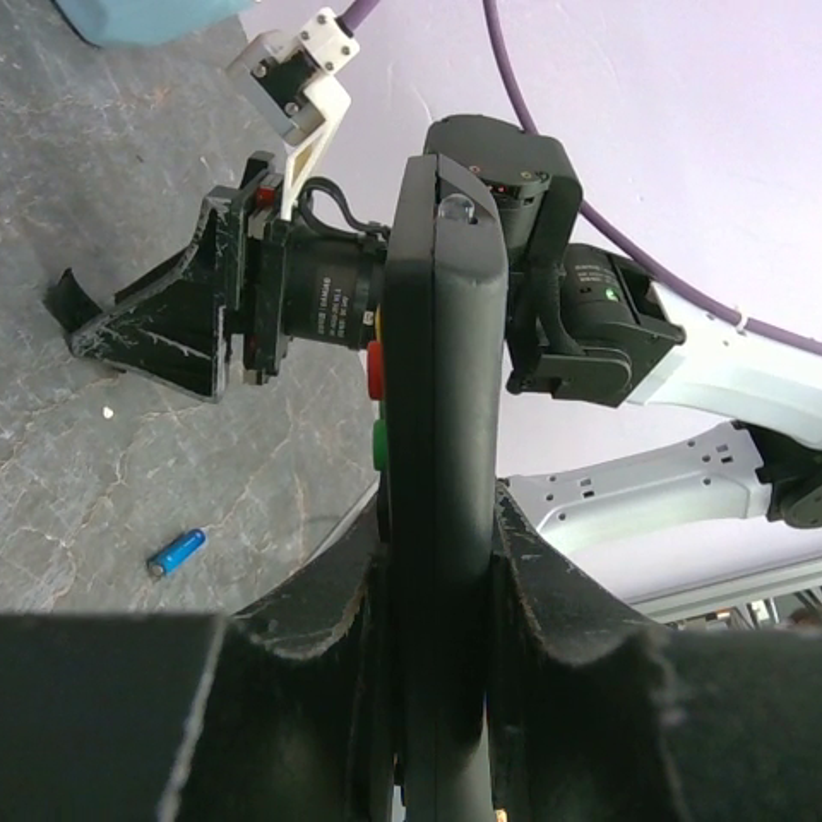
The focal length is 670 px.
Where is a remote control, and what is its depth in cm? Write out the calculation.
Position in the image: (442, 428)
Edges: (385, 486), (493, 490)
Apparent size = sqrt((493 - 385)**2 + (490 - 486)**2) = 108 px
True size ~ 1.4 cm
Distance from the camera = focal length * true size / apparent size = 670 * 1.4 / 108 = 8.7 cm
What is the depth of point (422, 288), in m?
0.074
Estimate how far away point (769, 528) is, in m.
0.808
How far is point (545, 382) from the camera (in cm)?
34.1
